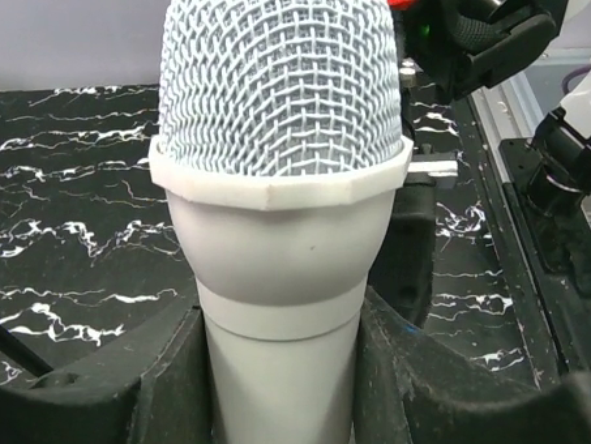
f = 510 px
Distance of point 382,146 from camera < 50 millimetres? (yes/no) no
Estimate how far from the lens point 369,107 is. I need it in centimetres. Point 369,107 sits 7.9 centimetres from the camera.
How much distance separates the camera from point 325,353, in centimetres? From where the picture was taken, point 325,353 is about 10.2 centimetres away.
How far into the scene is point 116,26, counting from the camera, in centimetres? Along the camera's viewing axis, point 116,26 is 71.0 centimetres out.
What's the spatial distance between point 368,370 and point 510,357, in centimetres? The distance of point 368,370 from point 510,357 is about 49.2 centimetres.
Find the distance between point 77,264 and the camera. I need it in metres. The range from the camera to point 77,264 is 0.587 metres.
